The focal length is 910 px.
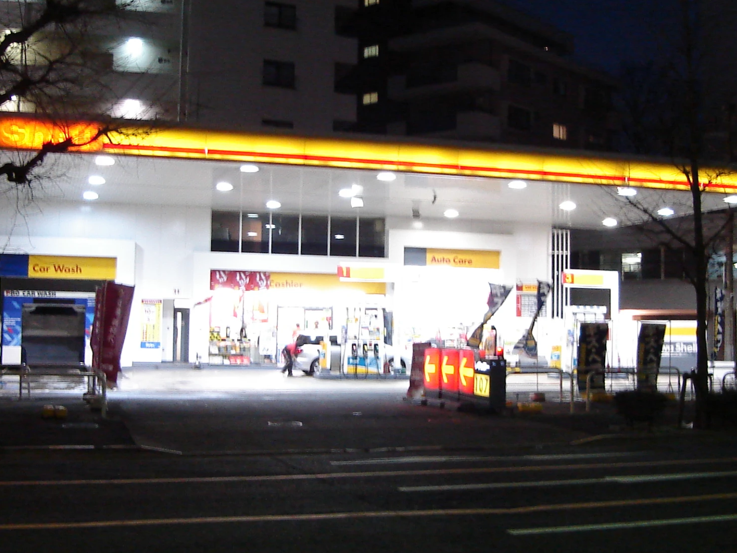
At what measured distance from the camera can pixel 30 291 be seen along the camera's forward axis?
1139 inches

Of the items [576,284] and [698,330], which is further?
[576,284]

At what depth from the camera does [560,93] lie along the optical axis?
5562 centimetres

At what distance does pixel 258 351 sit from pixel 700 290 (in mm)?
20182

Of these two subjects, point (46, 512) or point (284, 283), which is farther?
point (284, 283)

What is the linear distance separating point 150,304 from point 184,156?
1169 cm

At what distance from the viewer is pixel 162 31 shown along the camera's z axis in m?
37.9

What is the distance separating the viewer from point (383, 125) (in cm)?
5375

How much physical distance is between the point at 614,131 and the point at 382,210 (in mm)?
30690

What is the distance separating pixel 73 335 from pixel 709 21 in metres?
19.8

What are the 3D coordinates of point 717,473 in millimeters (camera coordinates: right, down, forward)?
(4750, 2683, 12423)

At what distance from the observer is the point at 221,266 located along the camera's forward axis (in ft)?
109

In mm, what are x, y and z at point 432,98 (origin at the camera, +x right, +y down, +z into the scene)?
(3625, -10127, 51586)

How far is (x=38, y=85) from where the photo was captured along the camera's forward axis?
13.6 m

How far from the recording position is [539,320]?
34.4 metres

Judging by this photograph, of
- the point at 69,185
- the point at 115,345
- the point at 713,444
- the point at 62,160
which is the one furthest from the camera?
the point at 69,185

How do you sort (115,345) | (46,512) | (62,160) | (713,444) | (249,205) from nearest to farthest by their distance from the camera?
(46,512) → (713,444) → (115,345) → (62,160) → (249,205)

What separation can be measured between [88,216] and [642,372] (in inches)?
788

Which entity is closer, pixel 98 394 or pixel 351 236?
pixel 98 394

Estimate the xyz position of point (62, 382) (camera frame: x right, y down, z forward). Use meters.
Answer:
(-7.91, 2.74, 23.74)

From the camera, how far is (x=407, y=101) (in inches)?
2076

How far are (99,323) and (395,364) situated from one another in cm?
1398

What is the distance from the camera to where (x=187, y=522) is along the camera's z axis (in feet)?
28.2
